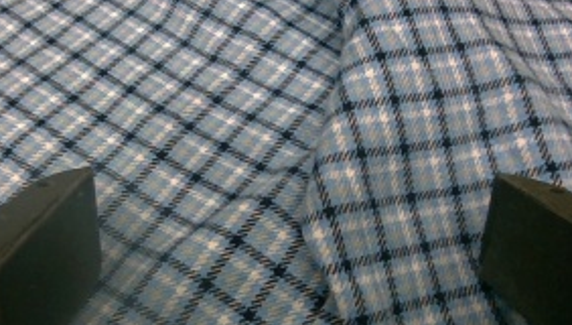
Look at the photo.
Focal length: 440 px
measured distance the point at (341, 131) to the point at (386, 137) (millimeters) = 10
lens-to-point at (59, 57) distance (millimeters) = 120
depth reading for the point at (341, 131) (millimeters) = 95
the point at (61, 137) depth (from camera) (millimeters) = 108
Euclidean distance the point at (179, 181) to the point at (120, 232) (millimeters) = 18
the point at (550, 157) depth (millimeters) = 101
Euclidean distance the point at (59, 57) to the point at (61, 137) (millimeters) = 27
